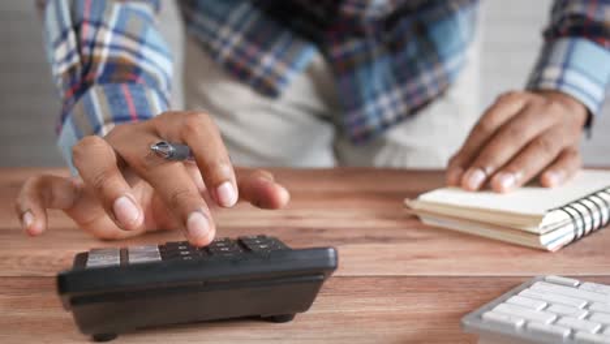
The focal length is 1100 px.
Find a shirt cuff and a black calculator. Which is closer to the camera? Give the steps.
Shirt cuff: pixel (107, 112), depth ≈ 88.0 cm
Black calculator: pixel (190, 283), depth ≈ 57.1 cm
Depths: 57.1 < 88.0
Answer: black calculator
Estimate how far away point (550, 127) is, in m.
0.945
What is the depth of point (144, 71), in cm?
94.8
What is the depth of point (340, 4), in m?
1.201
